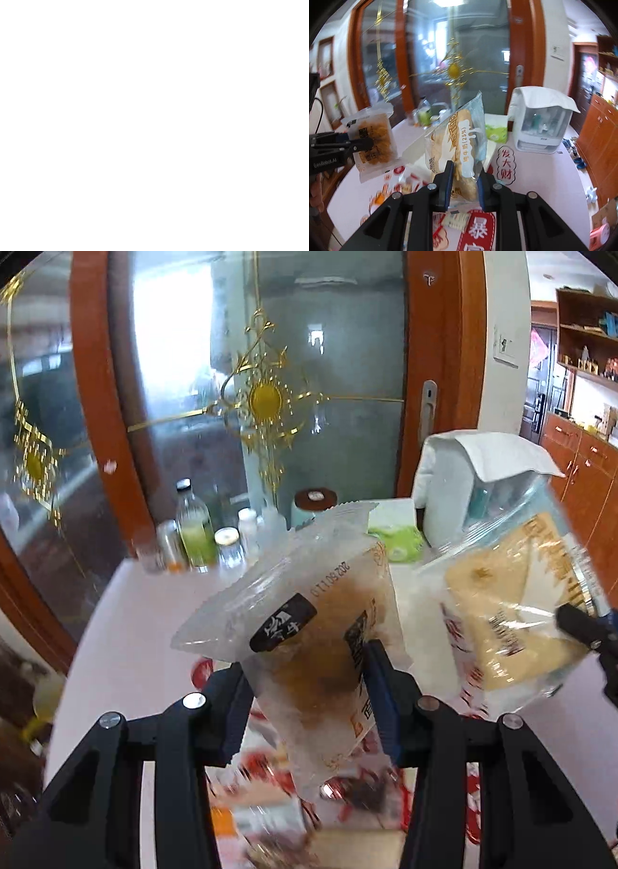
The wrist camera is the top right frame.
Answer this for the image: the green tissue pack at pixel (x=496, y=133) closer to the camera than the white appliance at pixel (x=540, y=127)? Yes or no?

No.

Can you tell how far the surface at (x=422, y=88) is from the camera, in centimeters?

~67.4 centimeters.

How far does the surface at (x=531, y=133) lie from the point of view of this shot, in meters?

~0.445 meters.

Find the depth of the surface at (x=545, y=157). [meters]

~0.467 meters.

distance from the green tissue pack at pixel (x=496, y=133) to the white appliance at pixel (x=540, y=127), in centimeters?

~21.6 centimeters.

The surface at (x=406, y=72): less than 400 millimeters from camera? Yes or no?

No.

